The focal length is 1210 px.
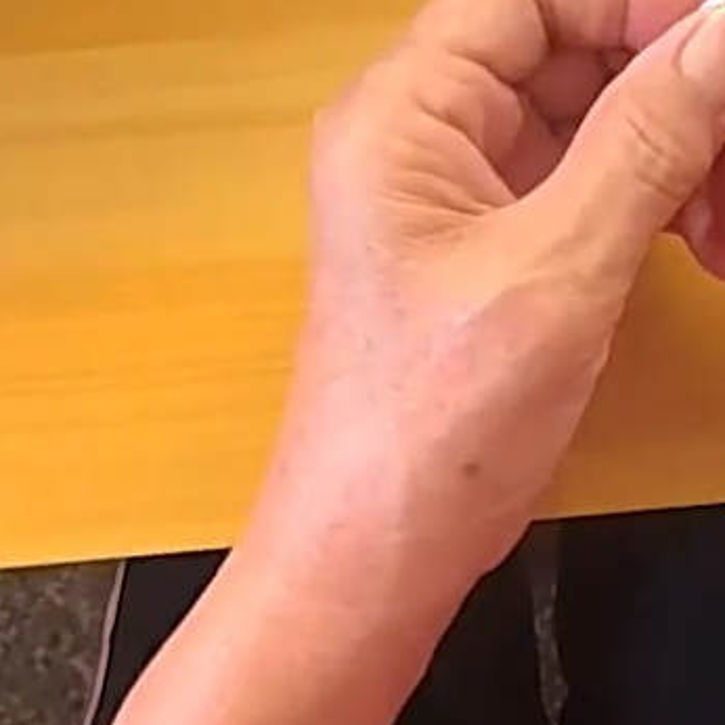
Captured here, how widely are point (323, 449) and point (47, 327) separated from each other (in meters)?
0.09

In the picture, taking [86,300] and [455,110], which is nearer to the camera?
[455,110]

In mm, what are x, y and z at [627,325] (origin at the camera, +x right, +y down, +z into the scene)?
(59, -8, 266)

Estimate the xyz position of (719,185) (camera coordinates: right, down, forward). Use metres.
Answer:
(0.070, -0.035, 0.229)

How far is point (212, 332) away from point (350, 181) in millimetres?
81

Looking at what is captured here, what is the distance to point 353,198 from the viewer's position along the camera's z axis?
21.0 cm

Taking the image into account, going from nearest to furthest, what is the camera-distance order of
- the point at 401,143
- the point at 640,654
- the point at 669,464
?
1. the point at 401,143
2. the point at 669,464
3. the point at 640,654

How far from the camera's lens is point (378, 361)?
20.8 cm

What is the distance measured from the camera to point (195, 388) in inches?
11.01

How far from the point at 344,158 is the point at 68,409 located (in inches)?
4.02

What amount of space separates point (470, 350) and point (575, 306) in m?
0.02

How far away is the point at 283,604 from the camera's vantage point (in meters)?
0.22

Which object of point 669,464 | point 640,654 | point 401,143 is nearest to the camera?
point 401,143

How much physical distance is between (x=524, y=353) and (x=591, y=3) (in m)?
0.07

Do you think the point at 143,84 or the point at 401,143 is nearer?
the point at 401,143

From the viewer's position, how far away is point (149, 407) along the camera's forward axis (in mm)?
279

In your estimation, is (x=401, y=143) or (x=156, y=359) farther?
(x=156, y=359)

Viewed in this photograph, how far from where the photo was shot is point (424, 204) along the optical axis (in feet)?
0.67

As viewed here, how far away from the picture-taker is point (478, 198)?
0.687 ft

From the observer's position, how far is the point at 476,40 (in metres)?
0.21

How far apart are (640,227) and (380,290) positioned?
0.149 feet

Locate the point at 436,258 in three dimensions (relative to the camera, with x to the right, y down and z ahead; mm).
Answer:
(13, -18, 202)

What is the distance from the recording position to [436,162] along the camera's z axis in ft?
0.68
